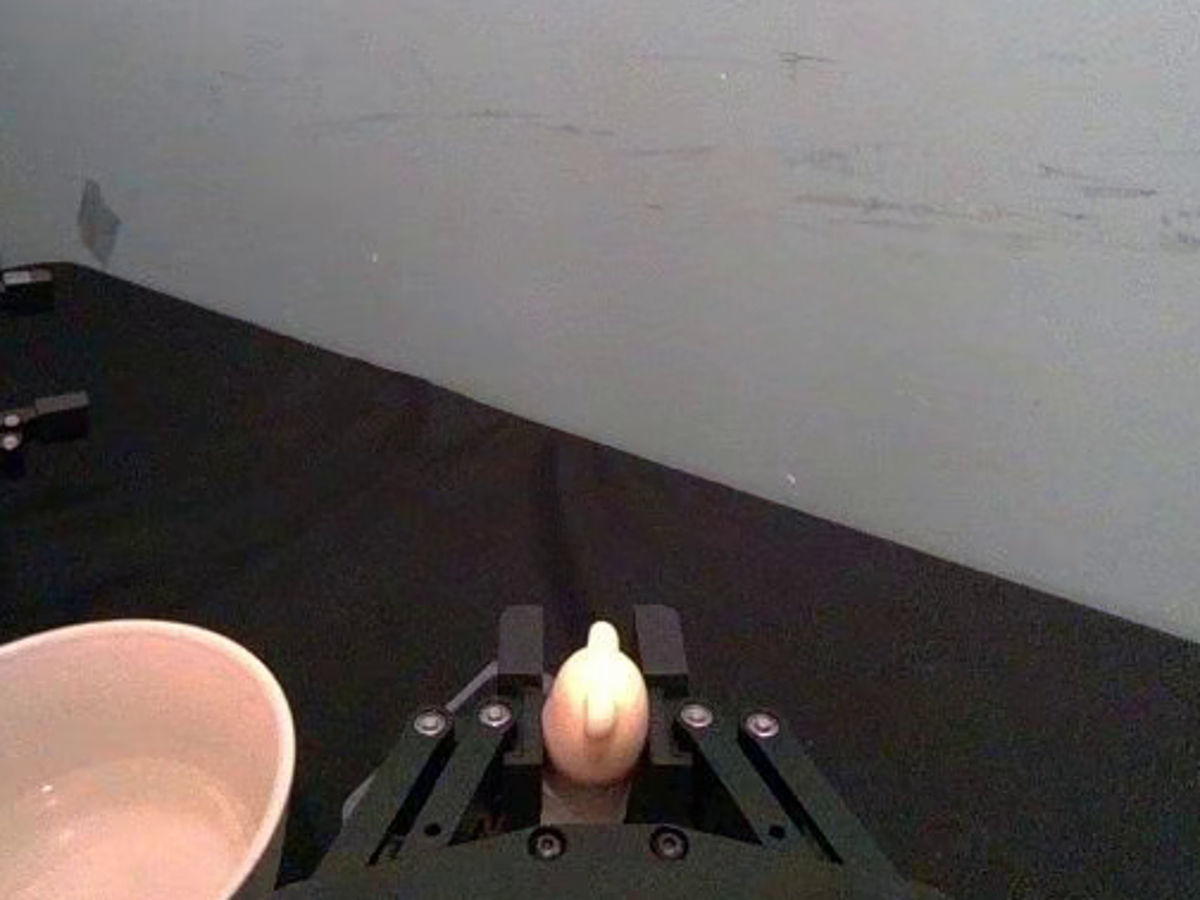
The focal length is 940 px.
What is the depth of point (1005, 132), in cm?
36.5
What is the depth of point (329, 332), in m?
0.66
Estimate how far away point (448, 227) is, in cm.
55.9
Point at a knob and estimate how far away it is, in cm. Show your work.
Position in the image: (594, 696)
Opposite edges: (546, 704), (648, 704)
Span in the image = 648 - 546 = 102 px
True span: about 1.5 cm
Distance = focal length * true span / span in the image = 940 * 1.5 / 102 = 13.8 cm
